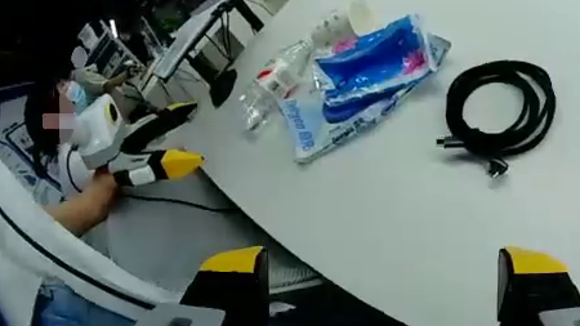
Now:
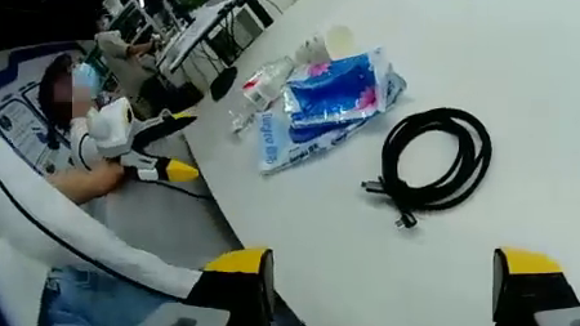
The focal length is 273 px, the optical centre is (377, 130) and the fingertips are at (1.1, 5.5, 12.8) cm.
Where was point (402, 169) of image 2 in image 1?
[470, 121]
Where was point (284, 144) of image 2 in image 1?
[319, 127]
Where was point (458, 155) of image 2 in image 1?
[524, 102]
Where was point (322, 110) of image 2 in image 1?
[361, 82]
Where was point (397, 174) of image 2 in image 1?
[468, 126]
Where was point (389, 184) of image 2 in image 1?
[463, 137]
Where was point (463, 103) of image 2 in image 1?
[511, 57]
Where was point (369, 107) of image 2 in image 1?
[417, 70]
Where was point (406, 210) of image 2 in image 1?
[493, 156]
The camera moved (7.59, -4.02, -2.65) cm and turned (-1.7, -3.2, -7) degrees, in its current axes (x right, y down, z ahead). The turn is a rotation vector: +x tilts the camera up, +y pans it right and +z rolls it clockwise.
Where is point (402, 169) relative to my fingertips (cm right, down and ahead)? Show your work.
In image 1: (470, 121)
Lens distortion: small
Without the rotation = (470, 121) rotated by (1.7, 3.2, 7) degrees = (488, 125)
Disparity in x = 488 - 402 = 86 px
Pixels from centre = 488 - 377 = 111 px
Depth = (focal length * move right - pixels from centre * move ahead) / disparity = (273 * 7.59 - 111 * (-2.65)) / 86 = (2072.07 - (-294.15)) / 86 = 2366.22 / 86 = 27.5 cm
Right of the camera = (x - centre x) * depth / focal length = (402 - 377) * 27.5 / 273 = 2.5 cm
Down from the camera = (y - centre y) * depth / focal length = (169 - 130) * 27.5 / 273 = 3.9 cm
From the fingertips = (right, down, depth) - fingertips = (2.5, 3.9, 27.5) - (1.1, 5.5, 12.8) = (1.4, -1.6, 14.7) cm
Would closing now pinch that exact spot? no
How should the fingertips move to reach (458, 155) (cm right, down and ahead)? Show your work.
In image 1: (524, 102)
Lens distortion: too large to triangulate
Depth: about 24.1 cm
Right of the camera: about 7.4 cm
Down from the camera: about 2.3 cm
From the fingertips = (right, down, depth) - fingertips = (7.4, 2.3, 24.1) - (1.1, 5.5, 12.8) = (6.3, -3.2, 11.3) cm
Would closing now pinch that exact spot? no
